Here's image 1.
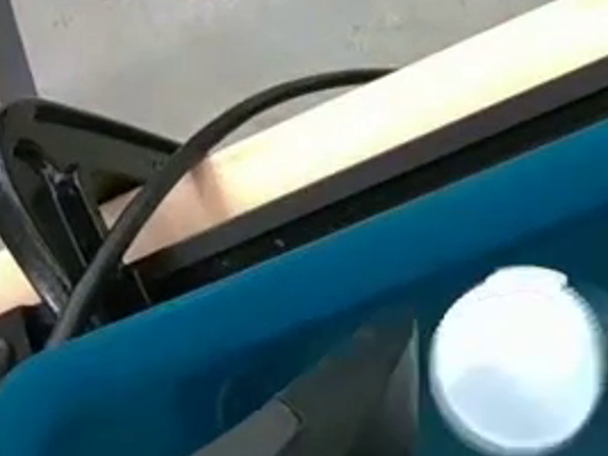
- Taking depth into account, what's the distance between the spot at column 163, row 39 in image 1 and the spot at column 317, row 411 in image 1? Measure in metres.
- 1.183 meters.
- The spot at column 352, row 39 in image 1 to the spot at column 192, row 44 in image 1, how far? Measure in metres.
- 0.259 meters.
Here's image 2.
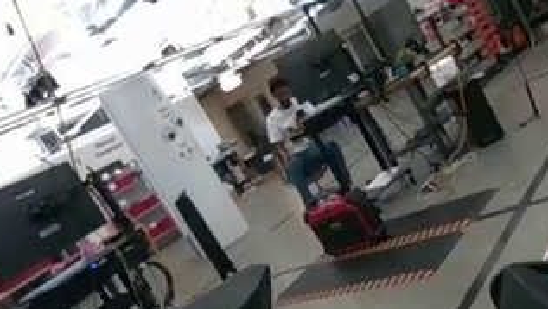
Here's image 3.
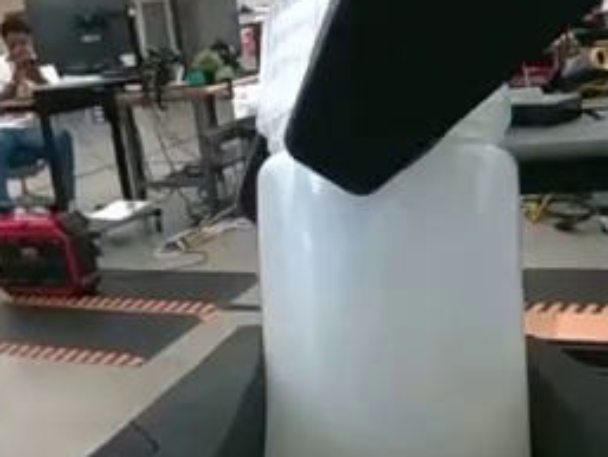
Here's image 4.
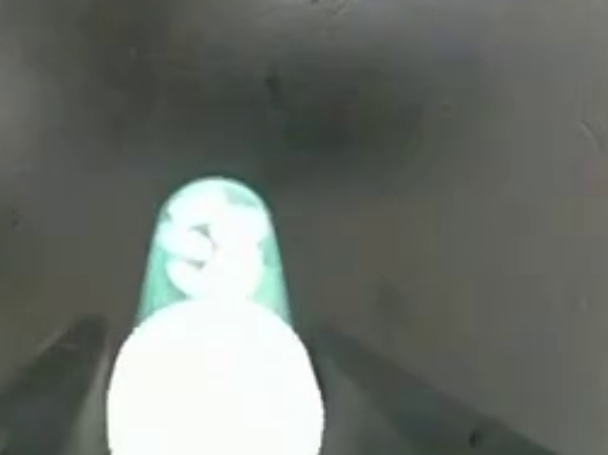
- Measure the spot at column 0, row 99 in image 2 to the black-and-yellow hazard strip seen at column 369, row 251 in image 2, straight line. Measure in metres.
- 3.153 meters.
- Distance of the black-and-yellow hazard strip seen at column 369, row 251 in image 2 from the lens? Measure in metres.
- 3.533 meters.
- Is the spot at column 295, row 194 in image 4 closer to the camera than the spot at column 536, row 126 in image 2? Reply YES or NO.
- YES.
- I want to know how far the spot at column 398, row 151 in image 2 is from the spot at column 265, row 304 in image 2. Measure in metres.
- 4.570 meters.
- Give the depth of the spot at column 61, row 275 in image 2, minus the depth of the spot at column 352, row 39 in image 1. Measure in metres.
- 1.859 meters.
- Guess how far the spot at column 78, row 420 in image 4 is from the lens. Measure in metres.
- 0.071 meters.
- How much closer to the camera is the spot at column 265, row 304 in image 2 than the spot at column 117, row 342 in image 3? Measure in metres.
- 2.827 meters.
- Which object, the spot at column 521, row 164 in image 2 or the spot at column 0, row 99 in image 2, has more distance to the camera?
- The spot at column 0, row 99 in image 2.
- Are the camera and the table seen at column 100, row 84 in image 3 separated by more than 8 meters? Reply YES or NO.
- NO.
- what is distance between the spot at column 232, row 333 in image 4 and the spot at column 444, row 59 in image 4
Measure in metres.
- 0.086 meters.
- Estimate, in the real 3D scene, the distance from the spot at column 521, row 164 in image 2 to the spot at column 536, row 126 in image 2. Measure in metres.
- 0.668 meters.
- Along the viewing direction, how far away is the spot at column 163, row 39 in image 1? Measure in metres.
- 1.194 meters.
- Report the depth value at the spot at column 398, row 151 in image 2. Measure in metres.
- 4.546 meters.
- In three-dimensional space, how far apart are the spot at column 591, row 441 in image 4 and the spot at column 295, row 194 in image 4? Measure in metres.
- 0.094 meters.
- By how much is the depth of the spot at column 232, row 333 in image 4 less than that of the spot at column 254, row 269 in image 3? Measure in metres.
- 3.442 meters.
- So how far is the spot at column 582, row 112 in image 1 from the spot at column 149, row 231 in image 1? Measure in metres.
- 0.115 meters.
